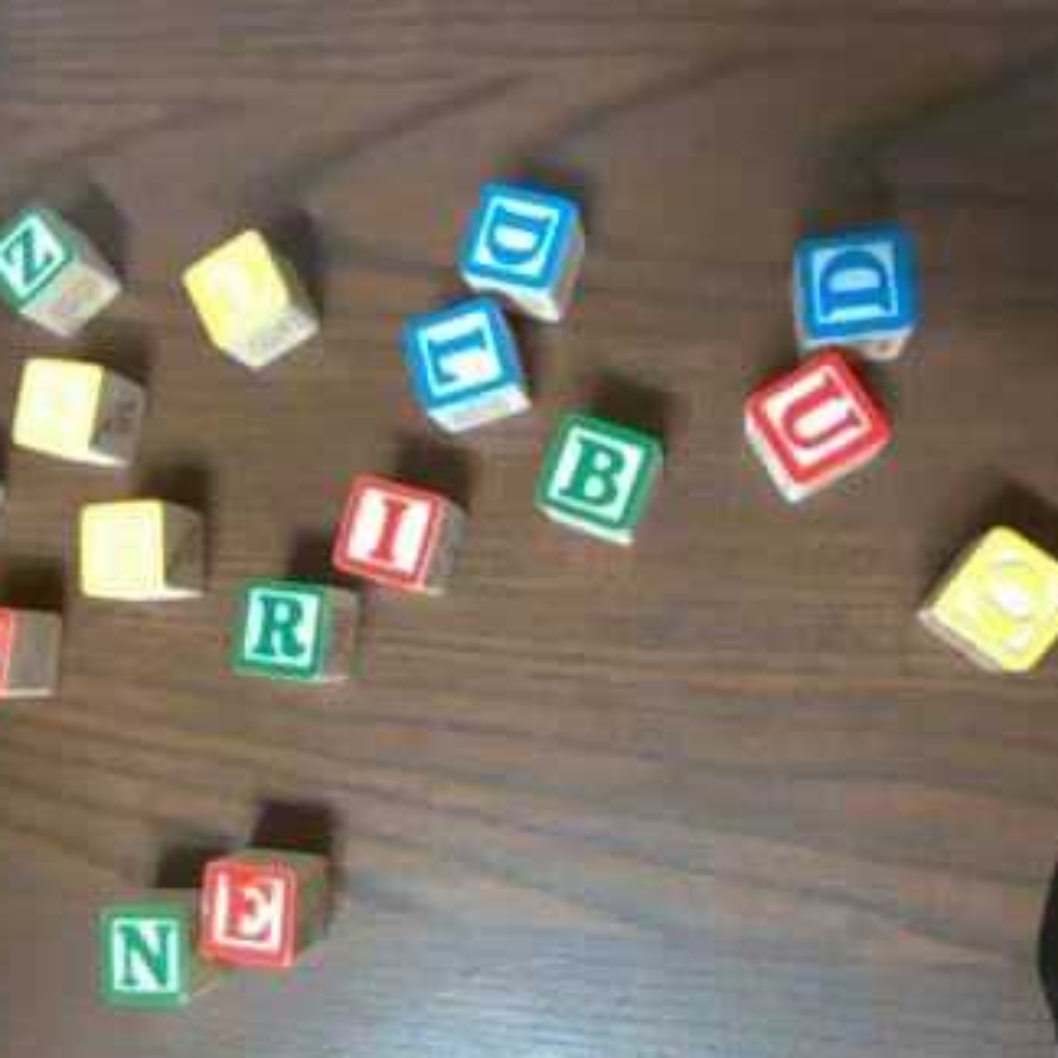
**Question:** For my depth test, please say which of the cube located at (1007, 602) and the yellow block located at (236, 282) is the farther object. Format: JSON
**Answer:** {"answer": "yellow block"}

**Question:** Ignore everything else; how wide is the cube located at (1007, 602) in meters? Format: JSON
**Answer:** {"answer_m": 0.032}

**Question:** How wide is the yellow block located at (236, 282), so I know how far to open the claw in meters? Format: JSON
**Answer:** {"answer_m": 0.031}

